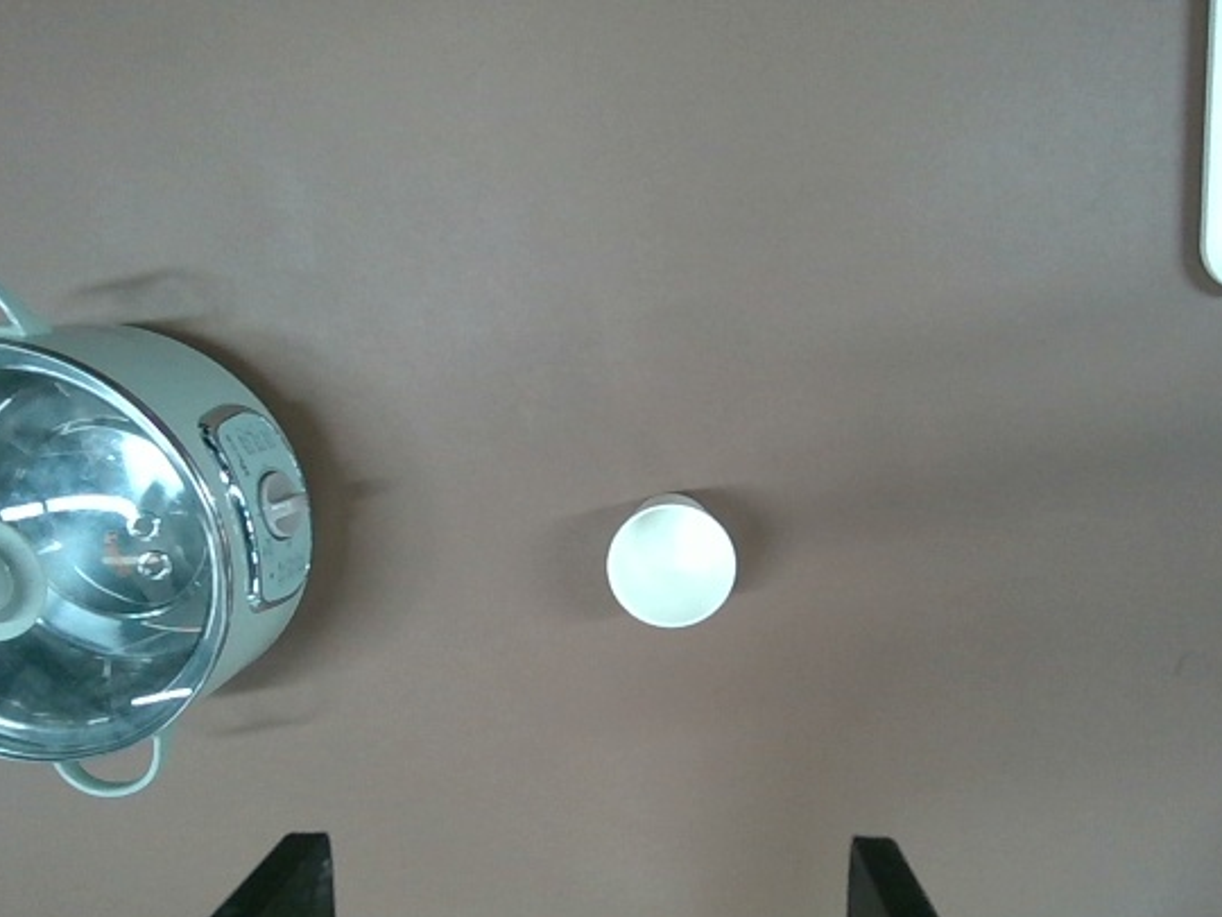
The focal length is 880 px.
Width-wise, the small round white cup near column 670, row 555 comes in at 75mm.
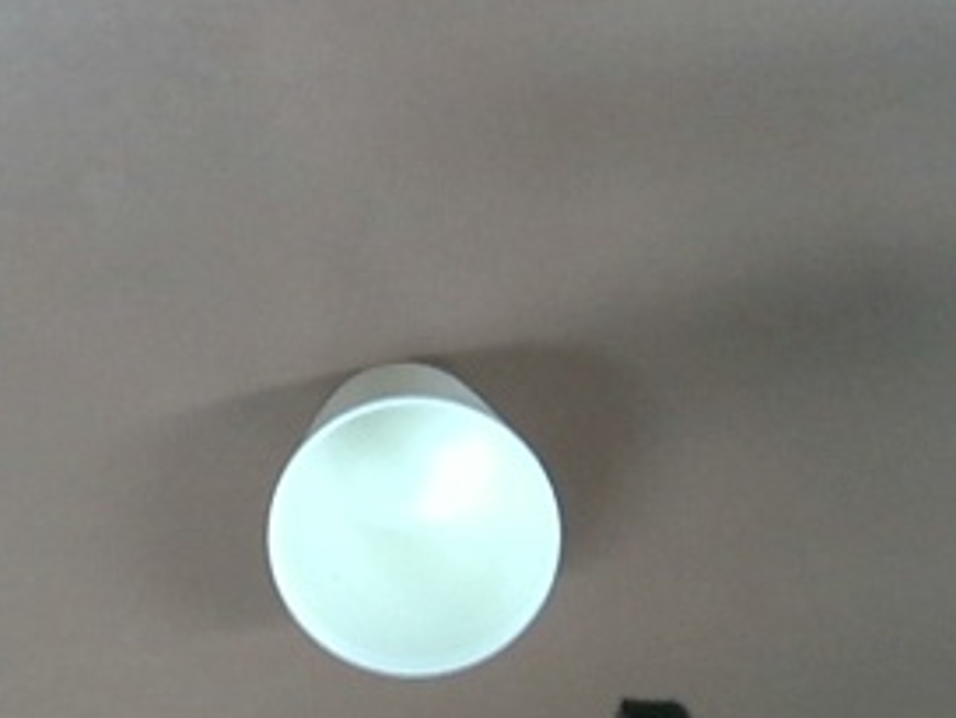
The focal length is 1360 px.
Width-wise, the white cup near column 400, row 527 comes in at 76mm.
